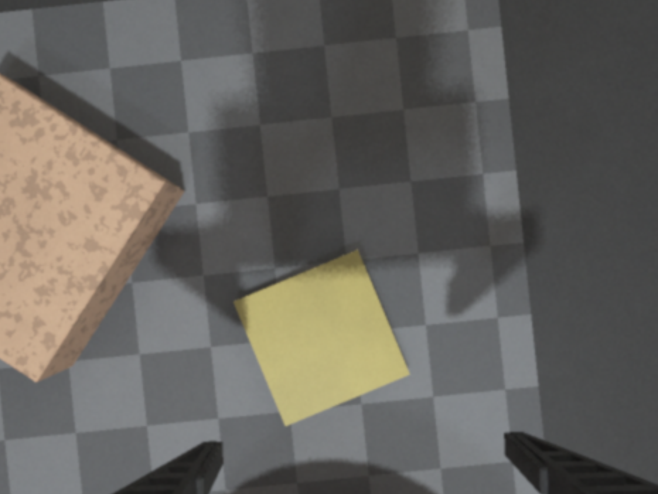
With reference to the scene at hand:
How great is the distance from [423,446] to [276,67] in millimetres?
190

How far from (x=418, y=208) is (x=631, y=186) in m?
0.102

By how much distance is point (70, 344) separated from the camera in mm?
166

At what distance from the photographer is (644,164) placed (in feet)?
0.639

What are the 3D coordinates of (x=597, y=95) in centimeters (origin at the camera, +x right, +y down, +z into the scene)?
(12.6, -7.1, 19.5)

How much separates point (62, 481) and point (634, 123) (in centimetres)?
31.7

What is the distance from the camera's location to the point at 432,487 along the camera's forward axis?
0.611 feet

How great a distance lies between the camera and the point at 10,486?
7.11 inches

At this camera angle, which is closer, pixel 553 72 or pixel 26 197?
pixel 26 197

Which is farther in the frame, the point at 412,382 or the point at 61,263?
the point at 412,382

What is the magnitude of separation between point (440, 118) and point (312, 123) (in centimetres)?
6.0

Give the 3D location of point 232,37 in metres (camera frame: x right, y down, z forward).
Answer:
(-0.045, -0.098, 0.188)

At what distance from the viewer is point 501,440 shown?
7.38 inches

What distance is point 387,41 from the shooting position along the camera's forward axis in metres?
0.190

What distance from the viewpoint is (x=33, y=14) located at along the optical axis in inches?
7.32

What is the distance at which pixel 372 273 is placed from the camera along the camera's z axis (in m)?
0.188
